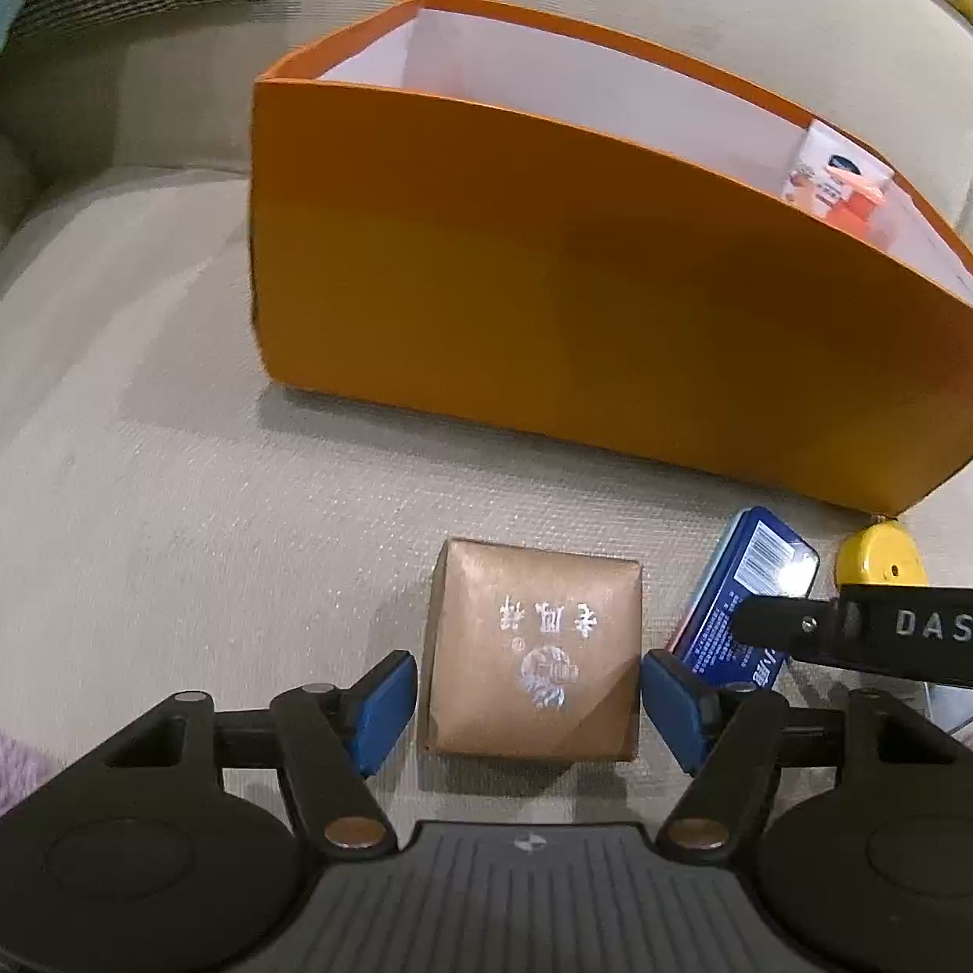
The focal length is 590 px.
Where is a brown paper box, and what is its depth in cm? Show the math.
Pixel: (535, 651)
Edge pixels: (524, 760), (542, 550)
Size in pixels = √((542 - 524)² + (760 - 550)²) = 211 px
Real size ≈ 5.3 cm
Distance = focal length · real size / size in pixels = 590 · 5.3 / 211 = 14.8 cm
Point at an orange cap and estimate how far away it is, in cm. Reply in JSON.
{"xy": [853, 211], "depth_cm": 24.1}
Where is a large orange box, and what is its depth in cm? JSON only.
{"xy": [605, 330], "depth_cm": 16.4}
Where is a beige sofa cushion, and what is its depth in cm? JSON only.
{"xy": [135, 486], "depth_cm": 17.8}
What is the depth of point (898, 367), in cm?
15.9
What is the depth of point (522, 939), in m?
0.04
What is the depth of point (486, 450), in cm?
21.7
